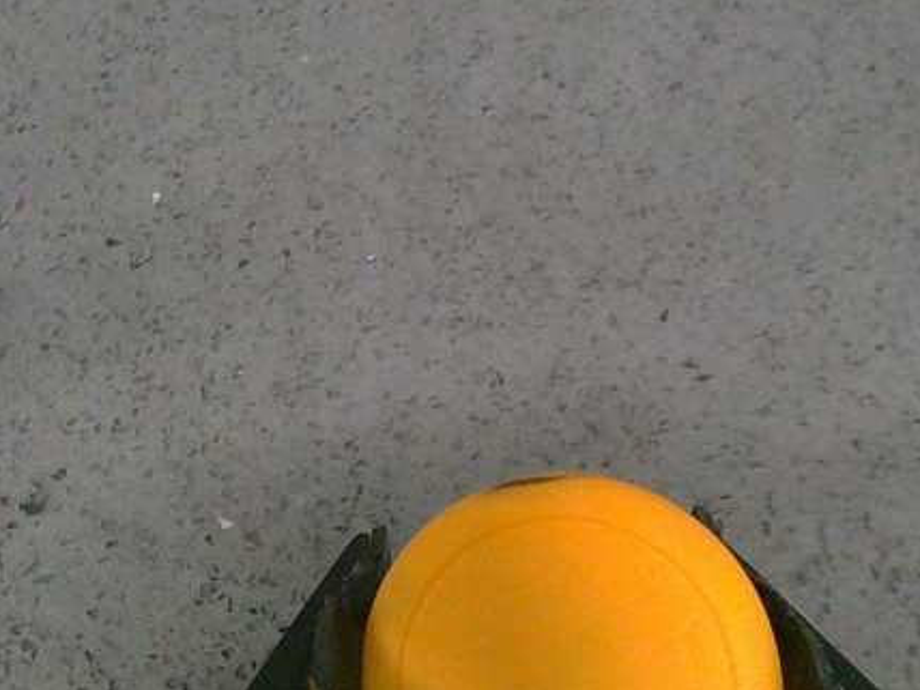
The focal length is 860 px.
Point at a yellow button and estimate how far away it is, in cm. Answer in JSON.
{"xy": [570, 678], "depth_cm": 7.2}
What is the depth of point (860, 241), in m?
0.232
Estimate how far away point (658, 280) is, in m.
0.218
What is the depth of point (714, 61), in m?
0.265
